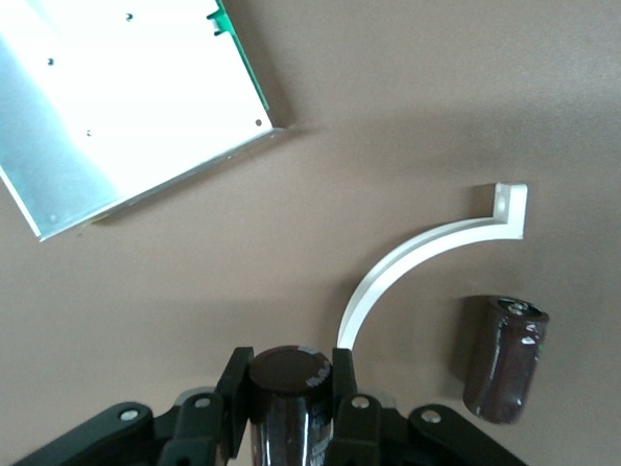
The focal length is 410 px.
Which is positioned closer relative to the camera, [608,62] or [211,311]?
[608,62]

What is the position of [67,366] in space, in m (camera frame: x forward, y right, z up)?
(0.259, -0.156, -0.085)

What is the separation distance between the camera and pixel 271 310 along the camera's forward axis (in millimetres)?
236

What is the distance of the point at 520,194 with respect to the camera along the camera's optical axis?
0.184 meters

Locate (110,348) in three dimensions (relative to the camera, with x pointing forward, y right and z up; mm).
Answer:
(253, -125, -72)

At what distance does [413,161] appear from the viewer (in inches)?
8.22

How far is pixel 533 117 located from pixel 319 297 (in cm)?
14.5

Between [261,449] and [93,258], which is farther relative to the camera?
[93,258]

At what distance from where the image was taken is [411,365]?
0.236m

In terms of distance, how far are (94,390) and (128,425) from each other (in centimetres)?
18.8

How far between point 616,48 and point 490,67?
0.058m

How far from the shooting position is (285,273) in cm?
23.0

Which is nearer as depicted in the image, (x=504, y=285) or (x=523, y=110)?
(x=523, y=110)

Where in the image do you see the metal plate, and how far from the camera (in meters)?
(115, 92), 0.178 meters

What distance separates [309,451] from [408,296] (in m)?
0.113

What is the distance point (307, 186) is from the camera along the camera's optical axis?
0.217 metres

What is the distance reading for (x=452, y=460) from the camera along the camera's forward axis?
93 millimetres

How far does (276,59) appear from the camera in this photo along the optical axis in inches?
8.00
